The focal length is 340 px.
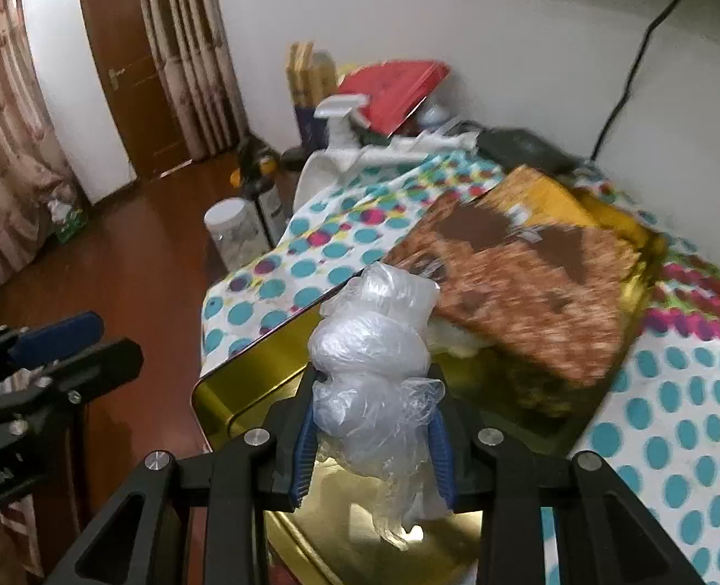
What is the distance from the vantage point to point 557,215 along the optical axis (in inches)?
9.15

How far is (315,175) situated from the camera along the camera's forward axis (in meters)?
0.433

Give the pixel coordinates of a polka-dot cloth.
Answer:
(693, 441)

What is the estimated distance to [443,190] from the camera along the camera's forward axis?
35.9cm

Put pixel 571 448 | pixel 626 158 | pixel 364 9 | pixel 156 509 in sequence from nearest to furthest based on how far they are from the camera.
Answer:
pixel 156 509
pixel 571 448
pixel 626 158
pixel 364 9

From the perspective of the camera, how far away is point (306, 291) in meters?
0.284

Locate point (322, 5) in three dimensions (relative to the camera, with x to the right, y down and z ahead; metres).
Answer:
(-0.114, -0.793, 0.684)

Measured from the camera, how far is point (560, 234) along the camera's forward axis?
0.170 m

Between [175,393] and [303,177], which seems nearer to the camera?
[303,177]

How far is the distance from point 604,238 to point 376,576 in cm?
23.9

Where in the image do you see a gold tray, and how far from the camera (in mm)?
(242,397), 196 mm

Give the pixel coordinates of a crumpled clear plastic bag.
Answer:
(374, 353)

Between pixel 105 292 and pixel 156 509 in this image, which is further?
pixel 105 292

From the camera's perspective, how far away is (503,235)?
0.174 metres

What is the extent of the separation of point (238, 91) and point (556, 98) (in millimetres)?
2462

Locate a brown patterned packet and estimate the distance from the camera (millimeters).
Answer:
(528, 287), 154 millimeters

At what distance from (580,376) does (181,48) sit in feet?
8.931

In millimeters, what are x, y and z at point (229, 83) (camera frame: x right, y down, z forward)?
(-989, -1541, 2039)

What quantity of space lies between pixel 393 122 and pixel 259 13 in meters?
1.262

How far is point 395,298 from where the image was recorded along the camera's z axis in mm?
113

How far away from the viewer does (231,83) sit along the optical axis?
6.713 feet
